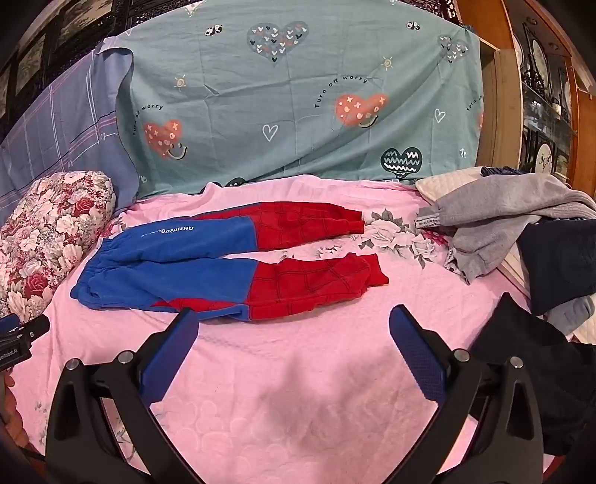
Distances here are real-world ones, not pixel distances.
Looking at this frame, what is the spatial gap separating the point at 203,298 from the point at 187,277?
9.1cm

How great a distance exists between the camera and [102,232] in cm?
51.2

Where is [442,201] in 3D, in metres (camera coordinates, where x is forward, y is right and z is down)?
(0.442, 0.337, -0.093)

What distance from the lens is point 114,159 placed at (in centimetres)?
53.0

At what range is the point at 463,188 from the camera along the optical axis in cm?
42.4

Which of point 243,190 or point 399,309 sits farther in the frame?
point 243,190

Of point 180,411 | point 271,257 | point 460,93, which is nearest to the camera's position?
point 180,411

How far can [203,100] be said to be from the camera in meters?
0.512

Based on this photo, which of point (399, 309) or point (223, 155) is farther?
point (223, 155)

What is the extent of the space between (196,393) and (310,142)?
1.995ft

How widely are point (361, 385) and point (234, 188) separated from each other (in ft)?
1.872

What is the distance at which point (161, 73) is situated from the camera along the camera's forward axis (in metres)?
0.442

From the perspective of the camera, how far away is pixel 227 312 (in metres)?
0.269

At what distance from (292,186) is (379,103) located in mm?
350

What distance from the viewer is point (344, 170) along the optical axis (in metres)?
0.647

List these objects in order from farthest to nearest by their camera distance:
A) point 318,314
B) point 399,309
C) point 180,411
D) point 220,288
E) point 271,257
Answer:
point 271,257, point 220,288, point 318,314, point 180,411, point 399,309

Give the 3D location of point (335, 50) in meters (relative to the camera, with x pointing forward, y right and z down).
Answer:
(0.457, 0.109, -0.527)

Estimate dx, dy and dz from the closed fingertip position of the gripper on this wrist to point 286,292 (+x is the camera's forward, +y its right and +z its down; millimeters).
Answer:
(212, -15, 39)

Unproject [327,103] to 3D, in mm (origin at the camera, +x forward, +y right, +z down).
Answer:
(540, 89, -380)

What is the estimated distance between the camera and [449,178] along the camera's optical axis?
0.502m

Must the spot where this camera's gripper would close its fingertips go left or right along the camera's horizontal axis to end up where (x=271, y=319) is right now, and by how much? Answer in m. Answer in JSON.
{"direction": "left", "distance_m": 0.034}

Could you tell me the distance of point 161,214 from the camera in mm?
518

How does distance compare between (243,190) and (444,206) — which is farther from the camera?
(243,190)

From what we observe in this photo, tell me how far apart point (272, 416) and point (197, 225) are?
1.367ft

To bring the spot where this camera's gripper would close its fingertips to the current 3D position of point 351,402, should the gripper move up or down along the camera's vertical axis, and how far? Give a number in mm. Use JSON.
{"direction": "down", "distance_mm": 134}

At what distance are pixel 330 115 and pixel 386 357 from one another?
580 mm

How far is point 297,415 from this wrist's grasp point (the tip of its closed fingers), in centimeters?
15.5
